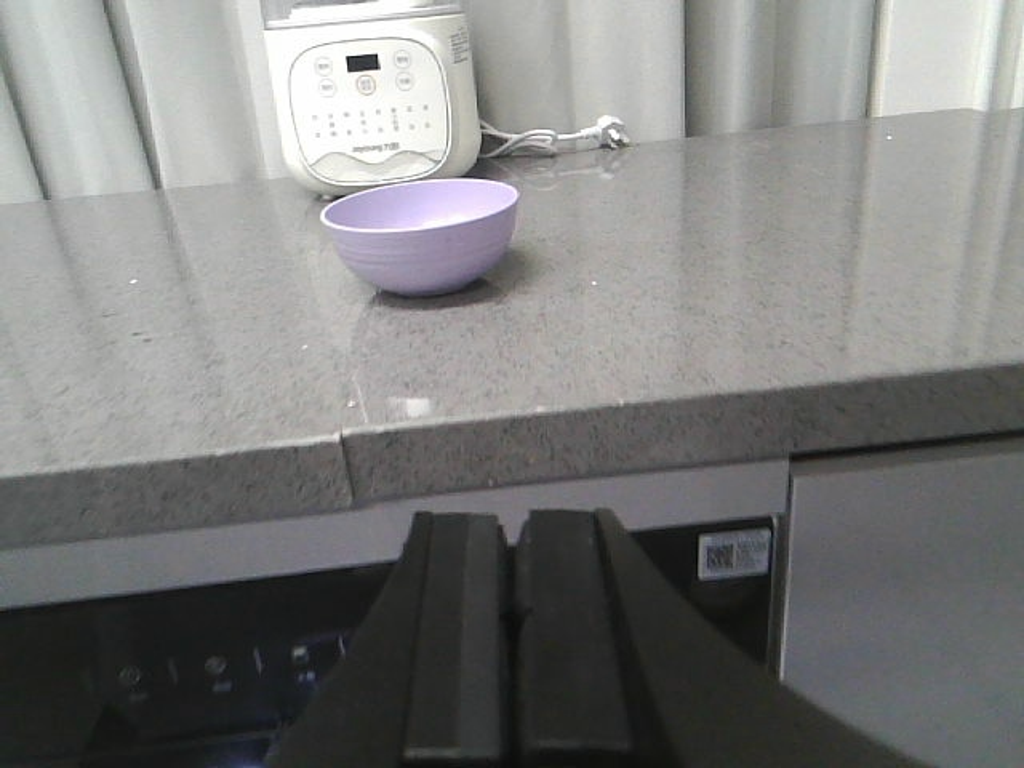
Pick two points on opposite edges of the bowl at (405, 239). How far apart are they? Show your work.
Actual size ≈ 11.5 cm
Endpoints: (335, 247), (513, 229)
Apparent size = √((513 − 335)² + (247 − 229)²) = 179 px
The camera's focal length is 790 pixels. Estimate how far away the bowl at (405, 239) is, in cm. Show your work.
Depth = focal length × actual size / apparent size = 790 × 11.5 / 179 = 50.8 cm
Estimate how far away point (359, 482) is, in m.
0.392
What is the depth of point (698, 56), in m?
0.948
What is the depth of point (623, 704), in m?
0.077
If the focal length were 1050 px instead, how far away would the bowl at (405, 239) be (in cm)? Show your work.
Depth = focal length × actual size / apparent size = 1050 × 11.5 / 179 = 67.5 cm
